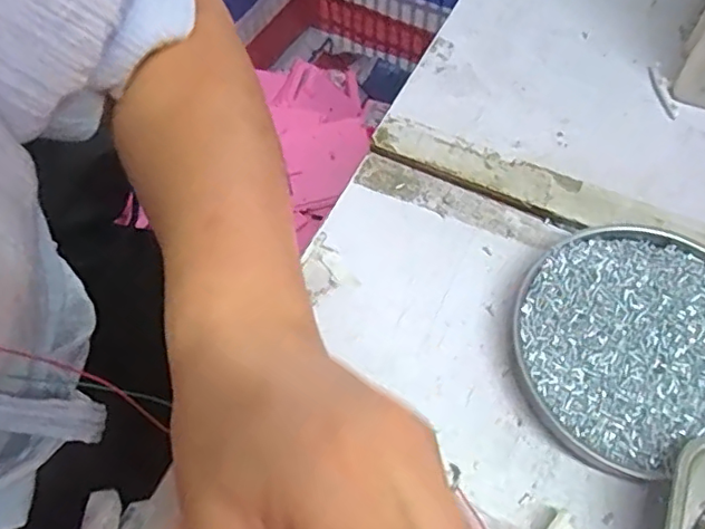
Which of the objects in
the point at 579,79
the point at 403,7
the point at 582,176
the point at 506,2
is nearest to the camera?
the point at 582,176

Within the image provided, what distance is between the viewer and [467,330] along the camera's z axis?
340mm

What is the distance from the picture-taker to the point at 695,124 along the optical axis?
0.41 meters

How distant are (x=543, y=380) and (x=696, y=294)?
0.10 metres

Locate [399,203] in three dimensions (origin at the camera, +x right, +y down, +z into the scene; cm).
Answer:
(3.0, -3.8, 38.7)

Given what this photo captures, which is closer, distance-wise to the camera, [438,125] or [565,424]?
[565,424]

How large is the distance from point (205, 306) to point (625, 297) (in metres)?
0.22

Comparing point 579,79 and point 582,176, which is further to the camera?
point 579,79

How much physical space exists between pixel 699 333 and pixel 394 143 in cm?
20.7

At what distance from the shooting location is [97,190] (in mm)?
462

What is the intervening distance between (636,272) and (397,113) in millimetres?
180

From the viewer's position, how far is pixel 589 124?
0.41 m

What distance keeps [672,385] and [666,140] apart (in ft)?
0.58

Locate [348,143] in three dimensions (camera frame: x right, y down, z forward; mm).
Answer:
(-5, -199, 1035)

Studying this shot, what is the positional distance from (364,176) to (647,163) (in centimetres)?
17.9

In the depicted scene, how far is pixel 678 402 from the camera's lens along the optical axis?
29.4 centimetres

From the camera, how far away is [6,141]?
0.903ft

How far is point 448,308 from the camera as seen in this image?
1.145 ft

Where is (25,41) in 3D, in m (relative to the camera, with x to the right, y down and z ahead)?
(-0.127, -0.087, 0.254)

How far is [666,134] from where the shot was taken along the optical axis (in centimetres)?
40.1

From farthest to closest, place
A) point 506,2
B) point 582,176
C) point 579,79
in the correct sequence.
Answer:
point 506,2, point 579,79, point 582,176

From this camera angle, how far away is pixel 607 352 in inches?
12.34

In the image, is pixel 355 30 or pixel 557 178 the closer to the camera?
pixel 557 178
